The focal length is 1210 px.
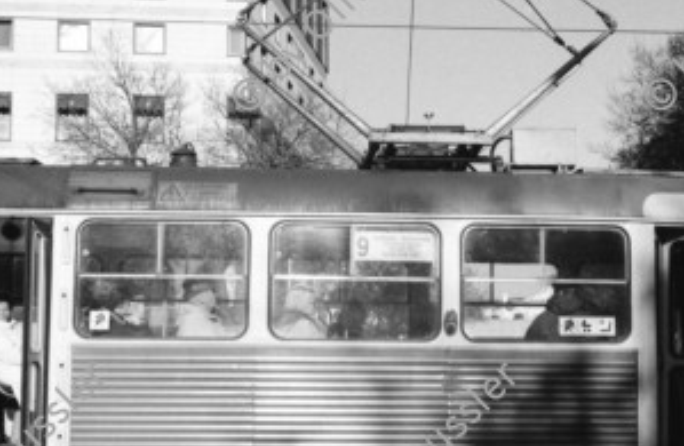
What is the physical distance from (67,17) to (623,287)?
136 feet

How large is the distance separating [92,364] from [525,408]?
3.27m

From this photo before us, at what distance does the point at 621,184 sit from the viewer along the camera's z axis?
9422 millimetres

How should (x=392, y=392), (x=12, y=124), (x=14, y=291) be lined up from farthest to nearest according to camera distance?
(x=12, y=124) > (x=14, y=291) > (x=392, y=392)

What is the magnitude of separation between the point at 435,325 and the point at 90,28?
40.9 meters

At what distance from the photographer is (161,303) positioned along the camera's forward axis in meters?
9.15

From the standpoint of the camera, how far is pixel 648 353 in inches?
362

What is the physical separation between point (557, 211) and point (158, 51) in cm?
3943

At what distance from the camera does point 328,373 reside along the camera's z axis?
905cm

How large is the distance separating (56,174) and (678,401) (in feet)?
16.8

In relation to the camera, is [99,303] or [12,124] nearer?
[99,303]

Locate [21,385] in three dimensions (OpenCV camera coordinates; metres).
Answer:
(-2.43, 1.23, 9.22)

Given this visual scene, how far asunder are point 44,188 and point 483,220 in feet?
11.1

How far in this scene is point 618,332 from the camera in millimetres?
9195

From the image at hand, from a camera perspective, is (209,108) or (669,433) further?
(209,108)

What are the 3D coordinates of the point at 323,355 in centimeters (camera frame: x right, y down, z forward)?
(-14, 100, 906)

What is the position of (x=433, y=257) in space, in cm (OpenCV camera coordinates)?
(70, 26, 919)

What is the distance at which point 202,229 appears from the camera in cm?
923

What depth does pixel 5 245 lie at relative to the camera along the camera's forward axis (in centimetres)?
1117

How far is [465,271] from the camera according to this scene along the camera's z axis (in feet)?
30.2

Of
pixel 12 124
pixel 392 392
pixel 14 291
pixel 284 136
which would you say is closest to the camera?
pixel 392 392

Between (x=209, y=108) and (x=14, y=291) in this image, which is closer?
(x=14, y=291)

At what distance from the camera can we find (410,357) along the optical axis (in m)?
9.05
